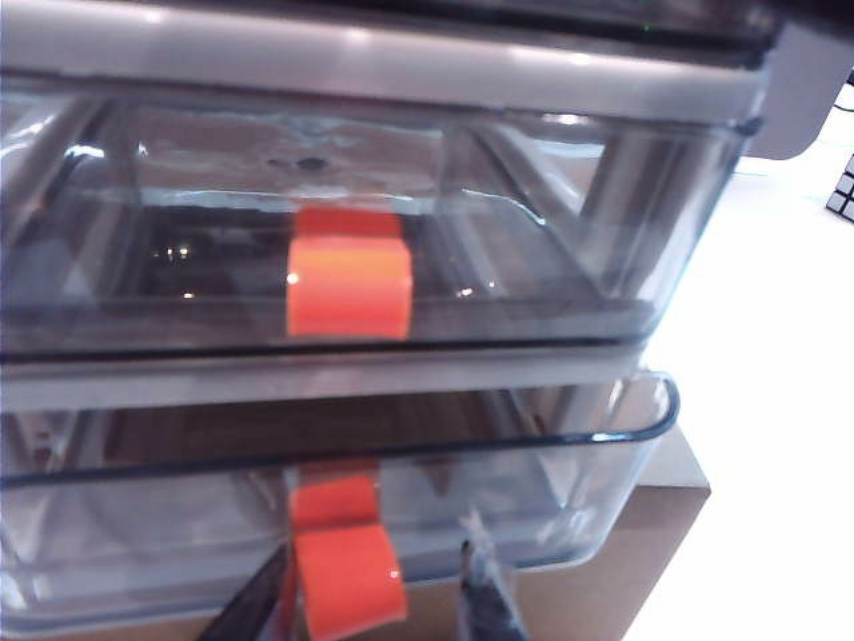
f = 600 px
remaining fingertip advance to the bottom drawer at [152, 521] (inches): 0.9
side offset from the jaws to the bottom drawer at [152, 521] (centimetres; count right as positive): -4.8
